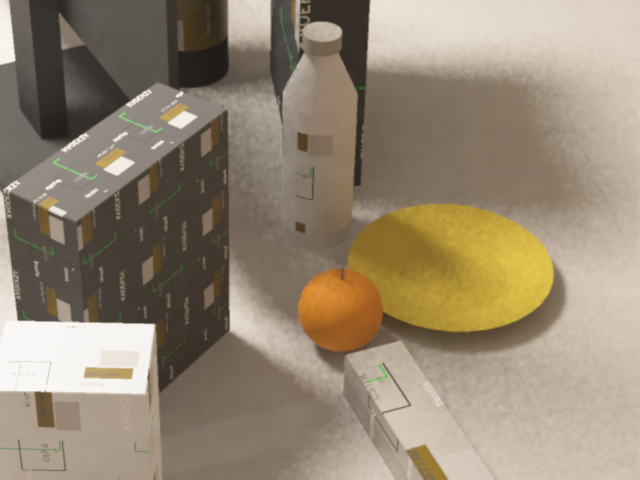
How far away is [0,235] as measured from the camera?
4.317 ft

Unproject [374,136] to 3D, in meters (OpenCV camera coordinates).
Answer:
(0.049, -0.093, 1.446)

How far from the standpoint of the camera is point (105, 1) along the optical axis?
1235mm

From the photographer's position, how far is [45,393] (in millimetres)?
934

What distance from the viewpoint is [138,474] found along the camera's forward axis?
38.35 inches

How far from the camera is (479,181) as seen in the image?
4.577ft

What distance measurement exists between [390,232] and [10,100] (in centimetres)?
38.6

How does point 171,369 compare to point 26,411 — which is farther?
point 171,369

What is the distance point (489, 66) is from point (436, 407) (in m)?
0.53

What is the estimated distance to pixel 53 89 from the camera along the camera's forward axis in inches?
54.59

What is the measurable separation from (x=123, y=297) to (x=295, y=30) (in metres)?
0.33

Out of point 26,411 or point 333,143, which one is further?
point 333,143

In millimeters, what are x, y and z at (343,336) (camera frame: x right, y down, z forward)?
(17, 71, 1182)

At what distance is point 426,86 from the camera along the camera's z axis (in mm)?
1516

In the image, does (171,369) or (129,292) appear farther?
(171,369)

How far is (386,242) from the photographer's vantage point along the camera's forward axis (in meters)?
1.30

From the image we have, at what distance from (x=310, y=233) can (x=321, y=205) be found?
0.03 meters
